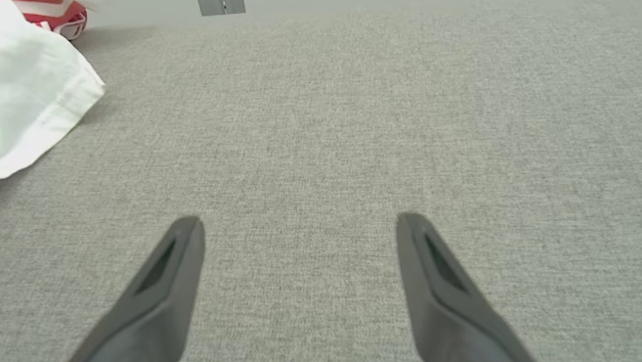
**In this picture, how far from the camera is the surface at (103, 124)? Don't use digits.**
Twenty-eight centimetres

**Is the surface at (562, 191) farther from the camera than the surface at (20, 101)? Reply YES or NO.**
NO

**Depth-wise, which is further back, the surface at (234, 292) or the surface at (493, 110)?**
The surface at (493, 110)

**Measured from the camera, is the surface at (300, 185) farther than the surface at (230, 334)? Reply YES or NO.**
YES

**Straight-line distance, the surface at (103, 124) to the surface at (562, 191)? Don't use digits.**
Twenty-four centimetres

